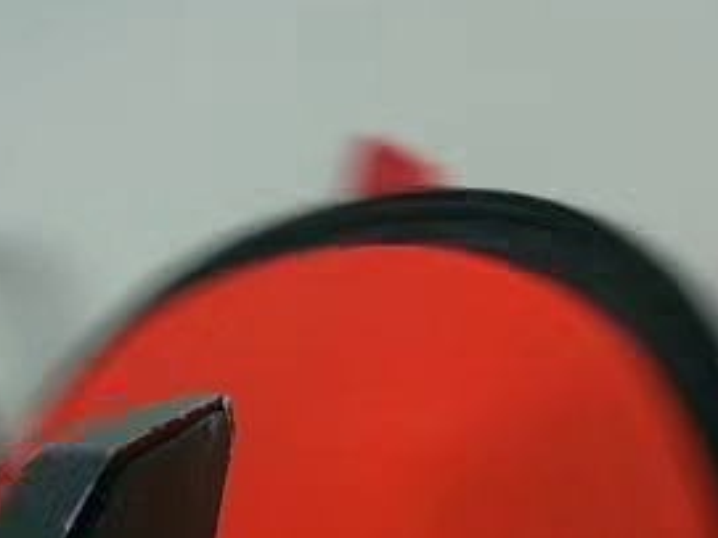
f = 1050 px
[request] How far away from the viewer does the spot at <433, 269> sit in m?
[reply] 0.194m.
[request] From the camera, how far is the spot at <3, 523> in m?
[reply] 0.071m.
[request] Depth to the spot at <221, 481>, please. Give it in m.
[reply] 0.102m.
